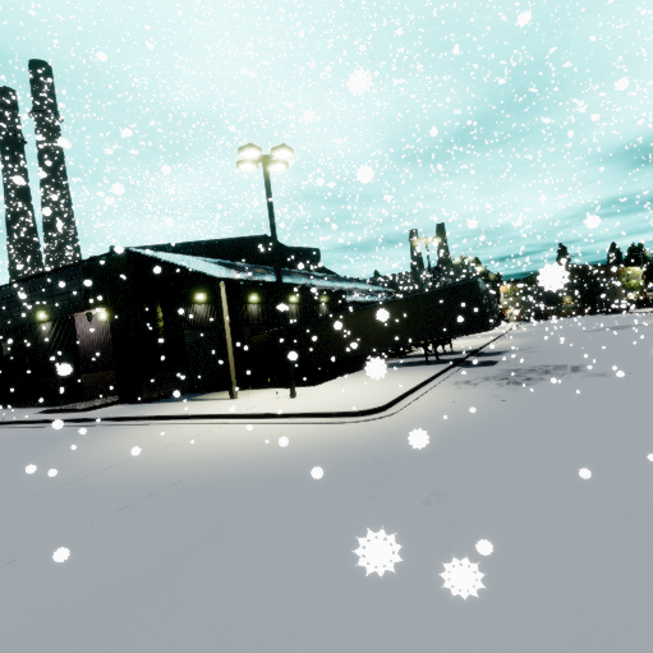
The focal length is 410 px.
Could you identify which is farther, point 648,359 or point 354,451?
point 648,359

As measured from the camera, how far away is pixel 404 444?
925 centimetres

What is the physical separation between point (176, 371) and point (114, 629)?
1989 centimetres

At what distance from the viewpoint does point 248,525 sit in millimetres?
6191

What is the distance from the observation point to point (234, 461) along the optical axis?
9649 mm

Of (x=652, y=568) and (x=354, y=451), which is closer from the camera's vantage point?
(x=652, y=568)

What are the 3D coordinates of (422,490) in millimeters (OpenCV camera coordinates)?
(1582, 2698, 6612)

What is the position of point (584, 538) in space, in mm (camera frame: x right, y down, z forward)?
(3014, 2483, 4612)

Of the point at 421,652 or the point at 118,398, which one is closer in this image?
the point at 421,652

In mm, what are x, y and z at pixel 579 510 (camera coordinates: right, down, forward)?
(3372, 2460, 5269)

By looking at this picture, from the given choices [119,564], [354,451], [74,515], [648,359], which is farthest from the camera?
[648,359]

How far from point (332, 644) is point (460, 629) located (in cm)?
114

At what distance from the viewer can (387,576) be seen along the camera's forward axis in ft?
14.6

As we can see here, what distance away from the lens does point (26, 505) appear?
28.1 ft

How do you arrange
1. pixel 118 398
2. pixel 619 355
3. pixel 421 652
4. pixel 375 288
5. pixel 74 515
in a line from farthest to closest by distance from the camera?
pixel 375 288 → pixel 118 398 → pixel 619 355 → pixel 74 515 → pixel 421 652

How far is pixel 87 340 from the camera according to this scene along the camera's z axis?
2420cm

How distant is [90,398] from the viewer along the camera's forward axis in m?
23.9

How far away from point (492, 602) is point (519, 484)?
2.91 meters

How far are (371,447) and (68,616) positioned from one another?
20.1 feet

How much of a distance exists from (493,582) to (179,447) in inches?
382

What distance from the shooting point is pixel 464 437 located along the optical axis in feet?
30.0

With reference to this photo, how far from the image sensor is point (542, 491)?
5966 mm

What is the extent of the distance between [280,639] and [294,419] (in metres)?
9.46
